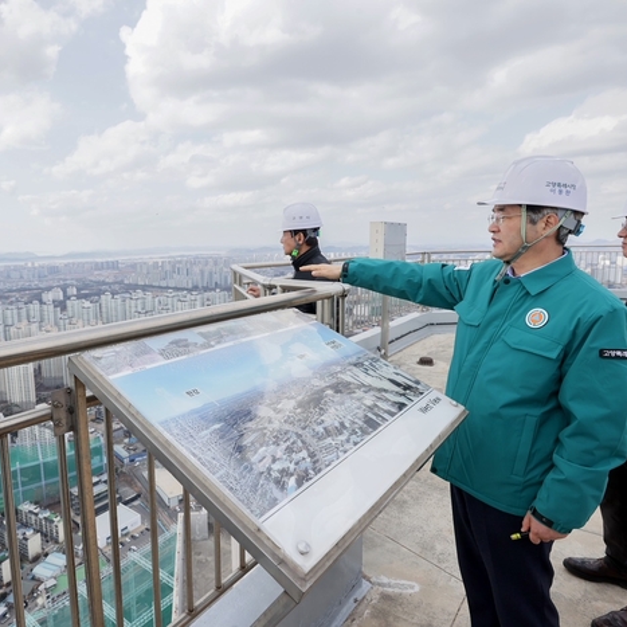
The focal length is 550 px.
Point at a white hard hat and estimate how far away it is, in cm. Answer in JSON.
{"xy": [543, 184], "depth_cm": 129.7}
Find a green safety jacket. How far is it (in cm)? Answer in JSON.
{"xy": [528, 380], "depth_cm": 124.9}
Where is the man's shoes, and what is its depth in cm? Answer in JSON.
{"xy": [602, 573], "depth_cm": 190.8}
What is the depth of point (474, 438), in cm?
133.7
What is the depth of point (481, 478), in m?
1.340
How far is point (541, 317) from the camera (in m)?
1.265
